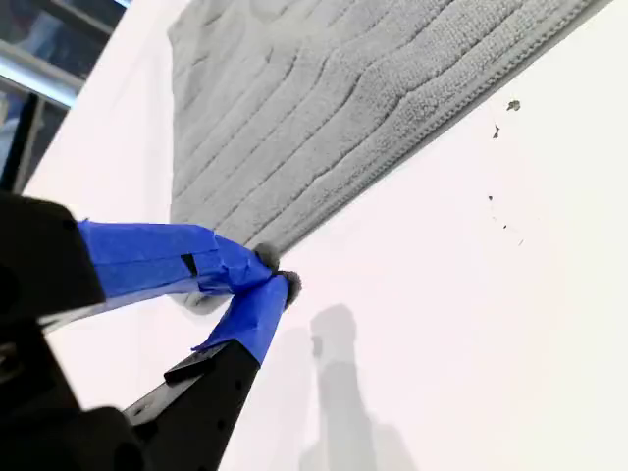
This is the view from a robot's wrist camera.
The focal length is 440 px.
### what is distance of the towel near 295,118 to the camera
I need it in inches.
Approx. 8.3 in.

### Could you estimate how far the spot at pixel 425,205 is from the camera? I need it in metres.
Approx. 0.141 m.

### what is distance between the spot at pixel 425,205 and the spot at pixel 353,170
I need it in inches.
Approx. 1.5 in.

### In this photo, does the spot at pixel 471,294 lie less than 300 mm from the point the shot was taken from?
Yes.

